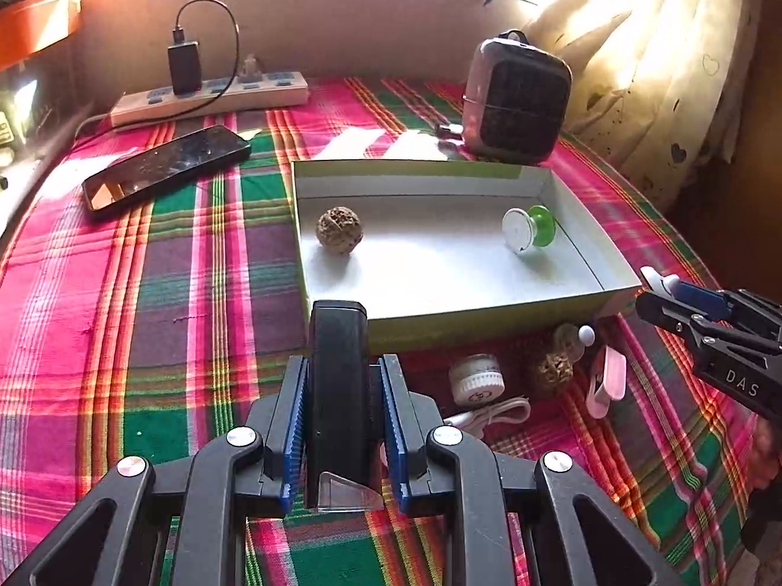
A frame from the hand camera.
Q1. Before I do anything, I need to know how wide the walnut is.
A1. about 3.0 cm

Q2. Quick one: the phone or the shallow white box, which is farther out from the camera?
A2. the phone

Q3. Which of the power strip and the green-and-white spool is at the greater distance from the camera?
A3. the power strip

